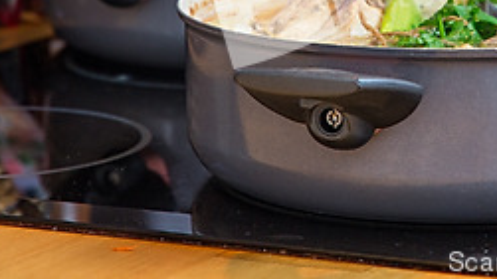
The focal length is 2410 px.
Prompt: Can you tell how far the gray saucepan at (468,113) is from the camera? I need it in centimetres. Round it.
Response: 110cm

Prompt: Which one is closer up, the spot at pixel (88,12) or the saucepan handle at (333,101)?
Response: the saucepan handle at (333,101)

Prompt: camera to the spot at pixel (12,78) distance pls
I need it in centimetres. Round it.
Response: 142cm

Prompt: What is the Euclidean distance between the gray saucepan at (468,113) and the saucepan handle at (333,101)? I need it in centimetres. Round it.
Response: 6cm

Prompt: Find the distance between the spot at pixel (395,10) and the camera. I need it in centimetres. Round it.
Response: 121cm

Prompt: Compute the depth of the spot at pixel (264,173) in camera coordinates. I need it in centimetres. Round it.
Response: 114cm

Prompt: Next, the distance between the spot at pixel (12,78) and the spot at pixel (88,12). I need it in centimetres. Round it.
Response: 7cm

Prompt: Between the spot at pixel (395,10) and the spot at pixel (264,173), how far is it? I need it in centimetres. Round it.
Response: 12cm

